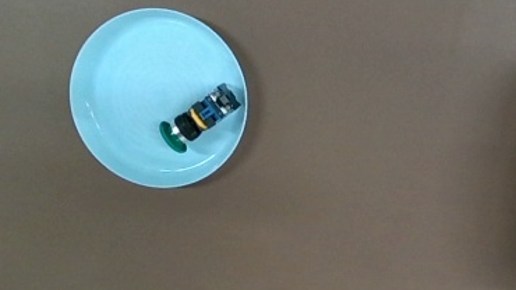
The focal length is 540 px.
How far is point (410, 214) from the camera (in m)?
0.58
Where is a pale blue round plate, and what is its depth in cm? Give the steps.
Position in the image: (152, 60)
Edges: (158, 9), (158, 187)
Span in pixels = 187 - 9 = 178 px
Actual span: about 18.5 cm
Depth = focal length * actual span / span in pixels = 540 * 18.5 / 178 = 56.1 cm
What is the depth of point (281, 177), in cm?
57.8
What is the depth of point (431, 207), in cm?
57.6
